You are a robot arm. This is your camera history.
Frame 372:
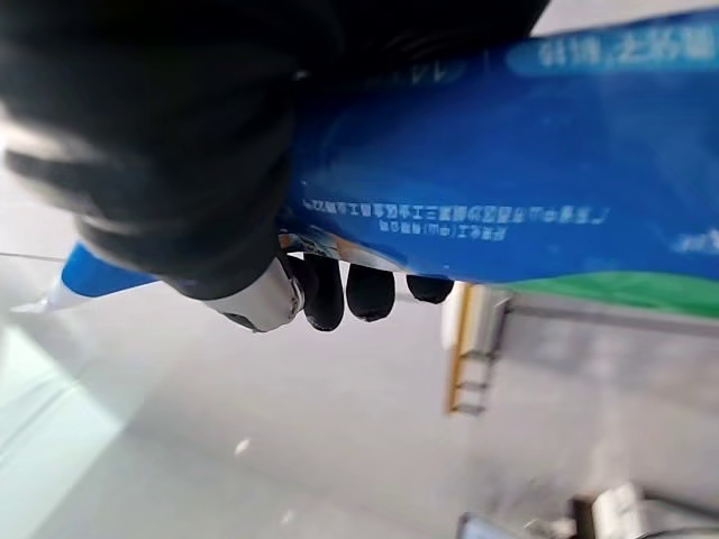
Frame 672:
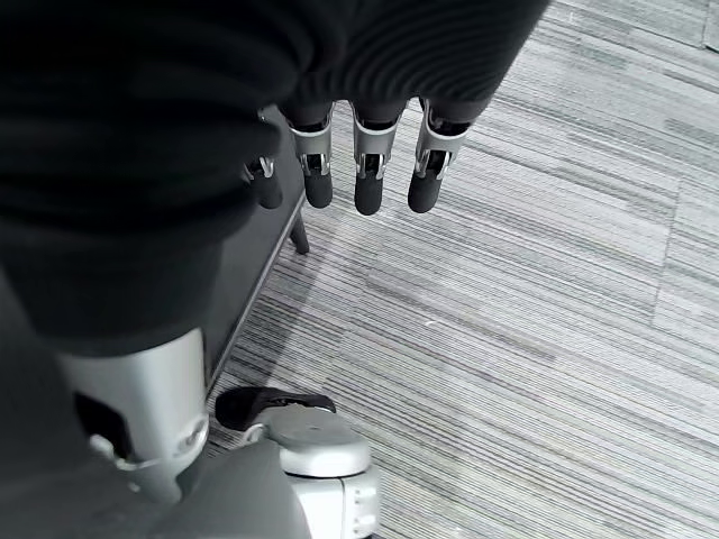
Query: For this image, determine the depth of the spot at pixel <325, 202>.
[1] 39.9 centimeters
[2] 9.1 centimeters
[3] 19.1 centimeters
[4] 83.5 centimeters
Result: [3] 19.1 centimeters
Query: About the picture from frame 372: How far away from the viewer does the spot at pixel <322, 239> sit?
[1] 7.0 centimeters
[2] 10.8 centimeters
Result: [2] 10.8 centimeters
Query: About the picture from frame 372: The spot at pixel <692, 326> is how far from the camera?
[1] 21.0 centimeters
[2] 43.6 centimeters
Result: [2] 43.6 centimeters
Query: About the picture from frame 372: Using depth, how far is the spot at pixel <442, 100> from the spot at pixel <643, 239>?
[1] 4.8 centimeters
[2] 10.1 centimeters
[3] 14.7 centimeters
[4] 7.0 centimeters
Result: [1] 4.8 centimeters
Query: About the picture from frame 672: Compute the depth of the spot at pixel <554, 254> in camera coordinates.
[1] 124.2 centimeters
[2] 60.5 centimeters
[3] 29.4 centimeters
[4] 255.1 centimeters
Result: [2] 60.5 centimeters
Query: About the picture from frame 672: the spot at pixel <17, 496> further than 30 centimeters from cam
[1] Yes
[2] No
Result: [2] No
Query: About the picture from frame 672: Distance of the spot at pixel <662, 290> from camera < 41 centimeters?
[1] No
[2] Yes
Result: [1] No
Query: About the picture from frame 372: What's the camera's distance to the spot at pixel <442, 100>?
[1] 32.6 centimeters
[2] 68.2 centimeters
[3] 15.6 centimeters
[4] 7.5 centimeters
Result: [4] 7.5 centimeters
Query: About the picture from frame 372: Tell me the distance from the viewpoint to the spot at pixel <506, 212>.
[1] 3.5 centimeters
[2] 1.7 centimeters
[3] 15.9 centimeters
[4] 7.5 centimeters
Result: [4] 7.5 centimeters
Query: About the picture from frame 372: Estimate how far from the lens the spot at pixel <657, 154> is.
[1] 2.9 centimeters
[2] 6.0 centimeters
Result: [2] 6.0 centimeters
